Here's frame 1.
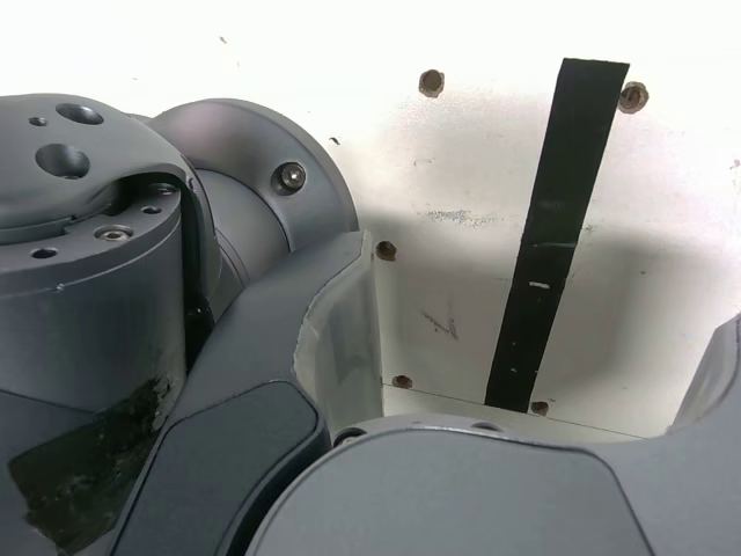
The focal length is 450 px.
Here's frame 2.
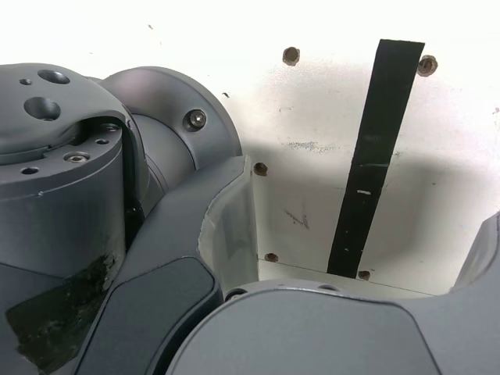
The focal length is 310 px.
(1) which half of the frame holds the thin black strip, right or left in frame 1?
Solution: right
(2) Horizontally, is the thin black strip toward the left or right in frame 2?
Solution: right
